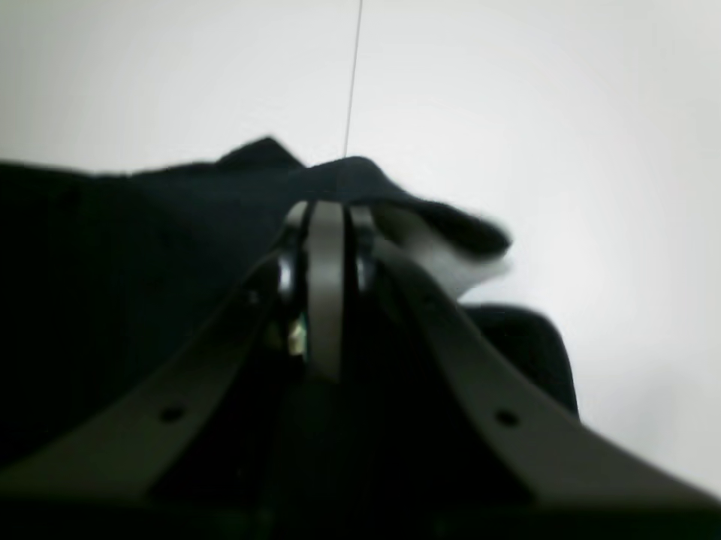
The spot at pixel (685, 269) has a depth from the camera of 7.2 in.
The distance from the camera to the spot at pixel (382, 58) is 9.3 in.
The estimated distance from the spot at pixel (233, 77) to the spot at pixel (685, 269) is 10.6 in.
